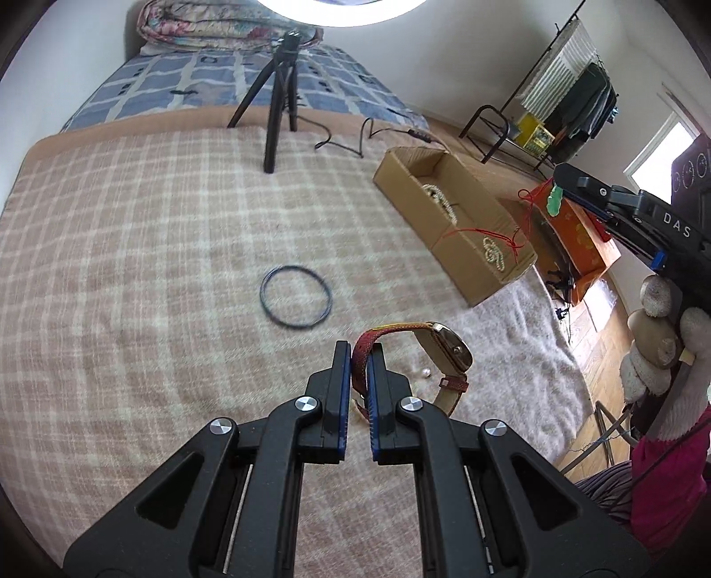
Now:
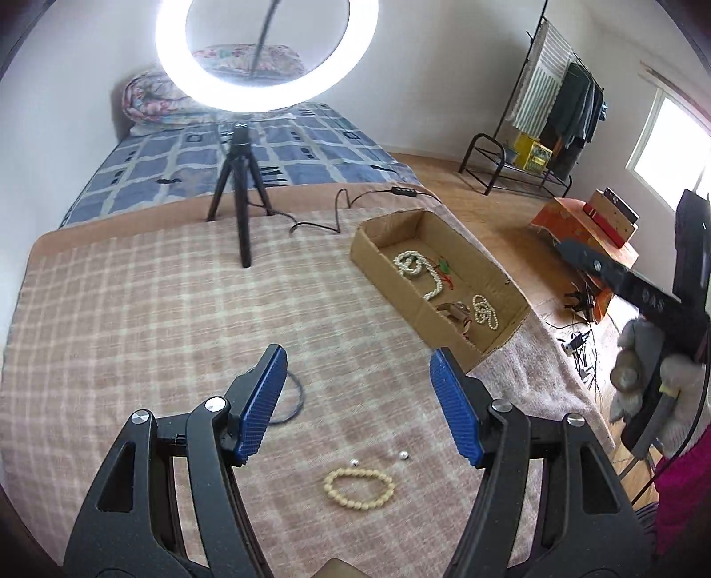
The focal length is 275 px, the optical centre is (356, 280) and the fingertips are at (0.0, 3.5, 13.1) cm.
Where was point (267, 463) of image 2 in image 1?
[291, 372]
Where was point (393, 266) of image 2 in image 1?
[423, 189]
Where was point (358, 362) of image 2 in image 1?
[384, 274]
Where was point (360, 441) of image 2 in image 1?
[387, 353]
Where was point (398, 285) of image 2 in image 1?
[425, 209]
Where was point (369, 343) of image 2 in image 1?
[394, 257]
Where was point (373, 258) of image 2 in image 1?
[401, 180]
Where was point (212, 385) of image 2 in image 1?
[231, 283]
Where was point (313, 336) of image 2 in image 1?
[341, 243]
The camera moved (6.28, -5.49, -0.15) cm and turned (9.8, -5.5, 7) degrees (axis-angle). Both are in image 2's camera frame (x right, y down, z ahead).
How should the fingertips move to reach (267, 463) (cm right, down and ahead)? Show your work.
Same point in image 1: (291, 372)
Lens distortion: too large to triangulate
Depth ≈ 21.2 cm
Right of the camera ≈ -8.6 cm
Down from the camera ≈ 17.7 cm
Offset = (right, down, depth) − fingertips = (-8.6, 17.7, 21.2) − (0.0, 3.5, 13.1) = (-8.6, 14.2, 8.1) cm
Is that point where the fingertips would close? no
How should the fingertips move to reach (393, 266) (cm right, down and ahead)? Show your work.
Same point in image 1: (423, 189)
Lens distortion: too large to triangulate
Depth ≈ 34.7 cm
Right of the camera = (x − centre x) × depth ÷ focal length = (393 − 356) × 34.7 ÷ 275 = 4.7 cm
Down from the camera = (y − centre y) × depth ÷ focal length = (266 − 280) × 34.7 ÷ 275 = -1.8 cm
Offset = (right, down, depth) − fingertips = (4.7, -1.8, 34.7) − (0.0, 3.5, 13.1) = (4.7, -5.3, 21.6) cm
Is that point where the fingertips would close? no
